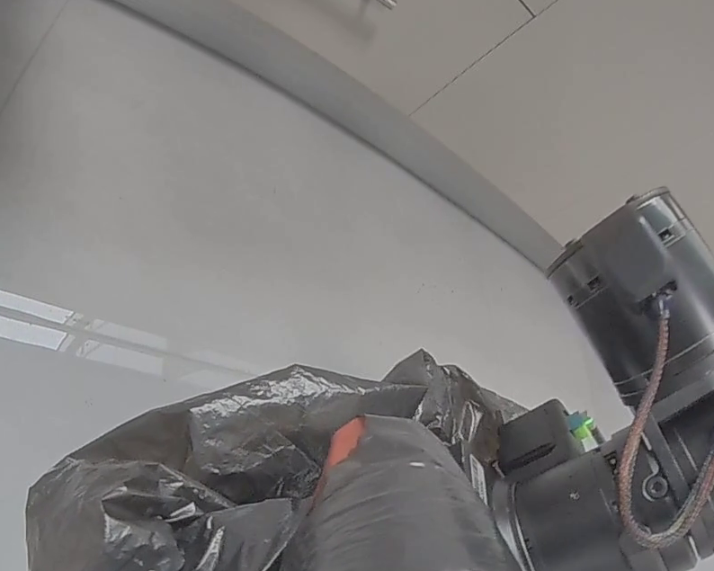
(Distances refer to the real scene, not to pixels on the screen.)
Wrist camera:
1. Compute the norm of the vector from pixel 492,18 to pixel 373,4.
5.8 inches.
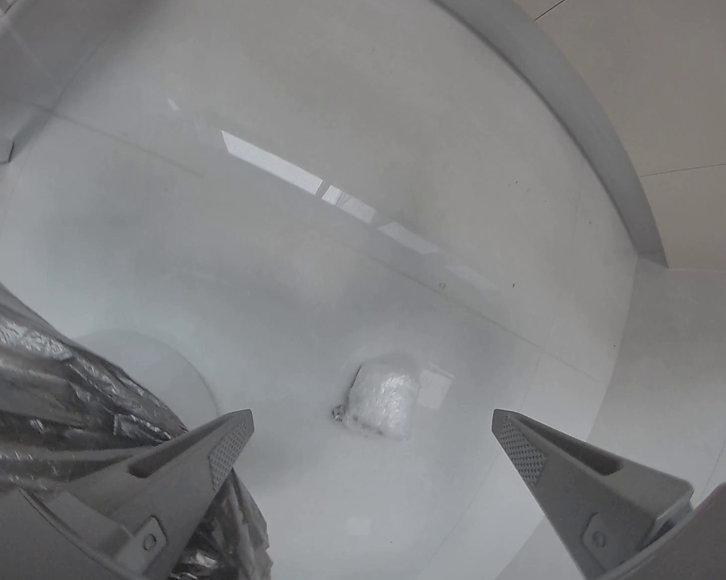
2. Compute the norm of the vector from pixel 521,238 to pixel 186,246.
16.8 inches.
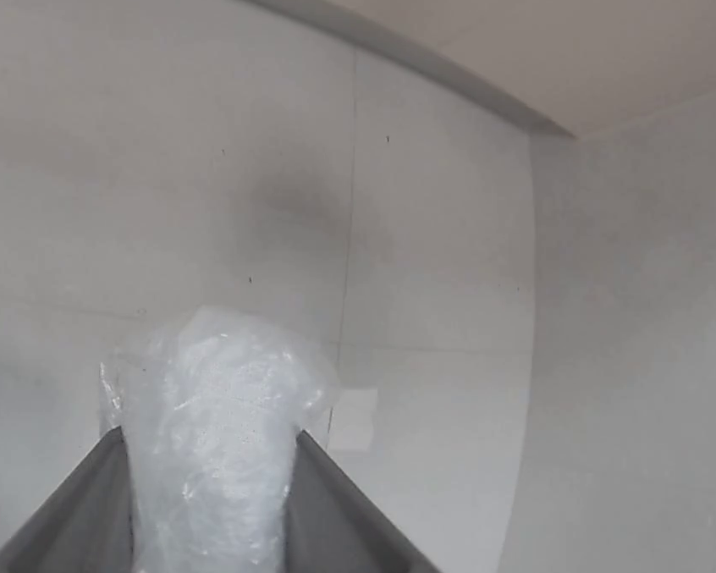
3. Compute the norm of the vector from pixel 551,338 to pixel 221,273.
26.0 inches.
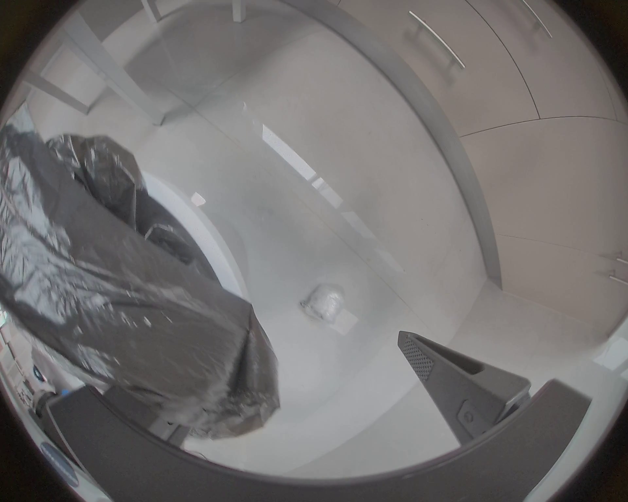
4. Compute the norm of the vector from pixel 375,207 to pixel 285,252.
9.2 inches.
